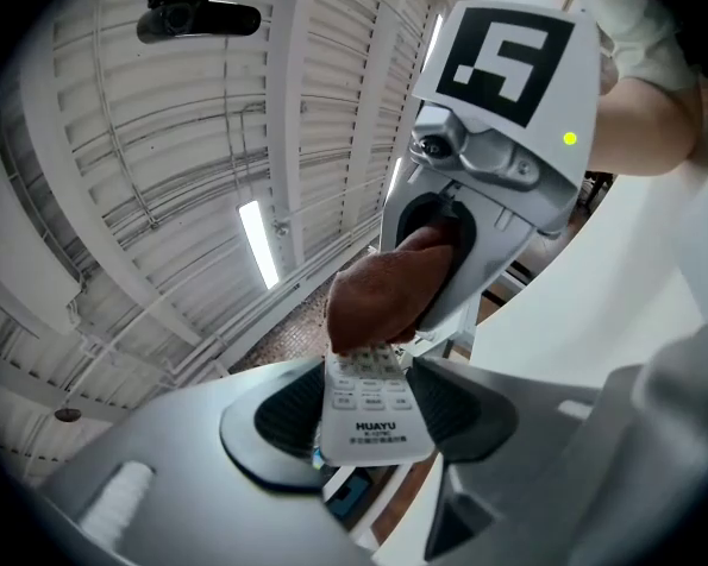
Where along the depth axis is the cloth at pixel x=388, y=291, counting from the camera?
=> ~0.09 m
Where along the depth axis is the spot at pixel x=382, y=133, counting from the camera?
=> ~2.99 m
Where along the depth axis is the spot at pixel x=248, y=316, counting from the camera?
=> ~2.40 m
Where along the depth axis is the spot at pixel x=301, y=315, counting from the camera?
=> ~2.95 m
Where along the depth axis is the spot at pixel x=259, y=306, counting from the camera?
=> ~2.52 m
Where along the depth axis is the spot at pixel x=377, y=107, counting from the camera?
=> ~2.05 m
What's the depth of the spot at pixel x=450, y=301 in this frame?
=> ~0.11 m
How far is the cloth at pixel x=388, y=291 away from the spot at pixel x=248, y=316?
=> ~2.82 m
